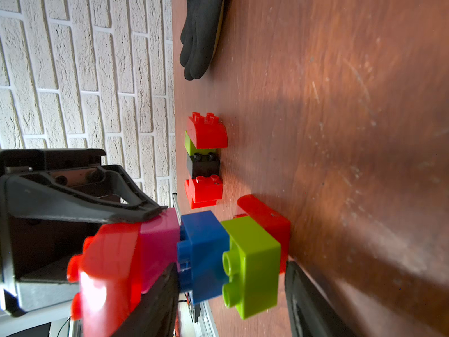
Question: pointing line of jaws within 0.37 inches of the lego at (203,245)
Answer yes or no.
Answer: No

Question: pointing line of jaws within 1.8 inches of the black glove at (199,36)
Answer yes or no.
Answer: No

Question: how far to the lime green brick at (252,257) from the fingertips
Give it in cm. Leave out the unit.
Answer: 1.8

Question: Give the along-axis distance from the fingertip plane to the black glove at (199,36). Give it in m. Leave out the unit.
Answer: 0.143

